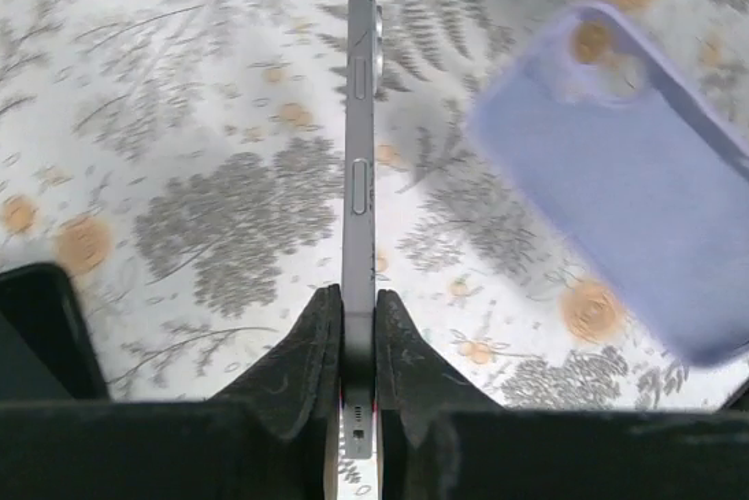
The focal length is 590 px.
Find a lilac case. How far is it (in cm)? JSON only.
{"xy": [630, 165], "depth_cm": 23.0}
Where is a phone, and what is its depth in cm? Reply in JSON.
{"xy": [10, 332], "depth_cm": 31.9}
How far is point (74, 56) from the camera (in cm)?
33.0
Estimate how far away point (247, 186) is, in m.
0.34
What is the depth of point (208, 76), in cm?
33.9
